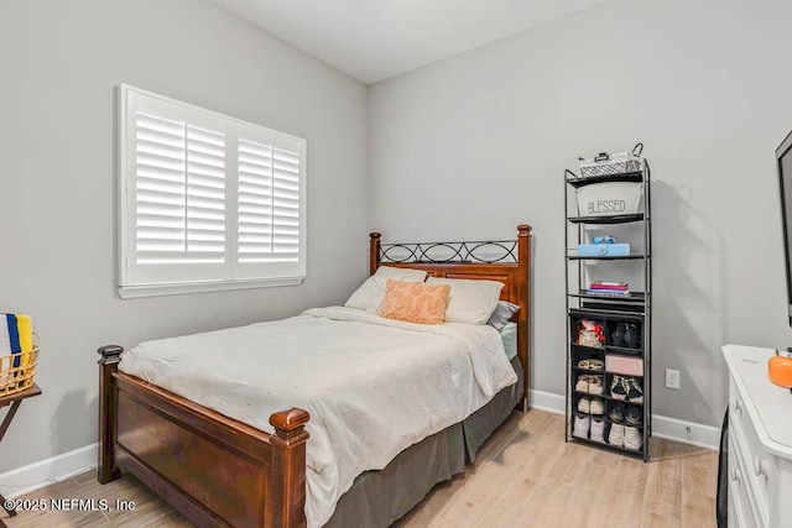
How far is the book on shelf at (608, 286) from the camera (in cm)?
250.2
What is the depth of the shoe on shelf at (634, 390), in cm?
232.2
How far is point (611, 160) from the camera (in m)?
2.465
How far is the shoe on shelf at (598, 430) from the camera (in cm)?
243.6
